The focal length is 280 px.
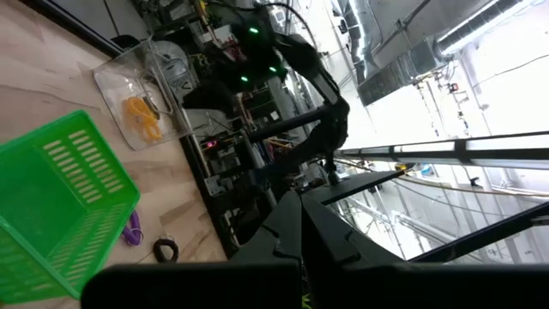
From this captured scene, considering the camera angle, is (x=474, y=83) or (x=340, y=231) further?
(x=474, y=83)

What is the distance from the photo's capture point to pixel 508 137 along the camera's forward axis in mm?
2192

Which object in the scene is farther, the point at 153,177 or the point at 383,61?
the point at 383,61

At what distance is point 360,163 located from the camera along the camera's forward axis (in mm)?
4230

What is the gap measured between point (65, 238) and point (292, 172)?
54.4 centimetres

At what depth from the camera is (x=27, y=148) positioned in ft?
0.900

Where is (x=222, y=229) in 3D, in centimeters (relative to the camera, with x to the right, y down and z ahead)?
(-15.8, 21.1, 80.8)

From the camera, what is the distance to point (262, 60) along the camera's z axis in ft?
1.704

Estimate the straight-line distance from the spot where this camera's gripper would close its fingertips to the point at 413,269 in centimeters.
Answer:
7.4

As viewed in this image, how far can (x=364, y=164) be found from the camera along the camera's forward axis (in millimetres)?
4132

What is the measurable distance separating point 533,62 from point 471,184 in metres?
1.405

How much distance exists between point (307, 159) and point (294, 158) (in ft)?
0.112

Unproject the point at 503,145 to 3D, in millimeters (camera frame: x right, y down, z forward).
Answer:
(1835, -94, 2221)

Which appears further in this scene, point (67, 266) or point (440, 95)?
point (440, 95)

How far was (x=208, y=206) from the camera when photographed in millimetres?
816

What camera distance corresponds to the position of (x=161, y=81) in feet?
1.773

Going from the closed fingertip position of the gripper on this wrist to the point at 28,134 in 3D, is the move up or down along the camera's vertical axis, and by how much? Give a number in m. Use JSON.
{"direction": "up", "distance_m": 0.038}

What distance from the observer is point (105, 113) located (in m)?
0.494

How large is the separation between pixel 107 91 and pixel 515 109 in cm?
286.7

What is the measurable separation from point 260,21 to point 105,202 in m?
0.382

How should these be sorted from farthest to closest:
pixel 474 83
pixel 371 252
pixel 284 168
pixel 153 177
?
pixel 474 83 → pixel 284 168 → pixel 153 177 → pixel 371 252

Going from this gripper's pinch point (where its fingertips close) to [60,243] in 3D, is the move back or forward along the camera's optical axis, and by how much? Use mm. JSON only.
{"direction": "forward", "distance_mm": 159}

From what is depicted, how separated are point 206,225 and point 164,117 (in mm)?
339

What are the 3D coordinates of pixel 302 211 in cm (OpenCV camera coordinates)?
(0.8, 1.7, 8.7)

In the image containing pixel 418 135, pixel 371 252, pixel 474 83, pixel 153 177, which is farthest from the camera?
pixel 418 135

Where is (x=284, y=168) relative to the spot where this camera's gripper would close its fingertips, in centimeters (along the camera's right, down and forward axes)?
(1.0, 1.2, 63.4)

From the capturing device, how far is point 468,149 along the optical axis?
249.2 cm
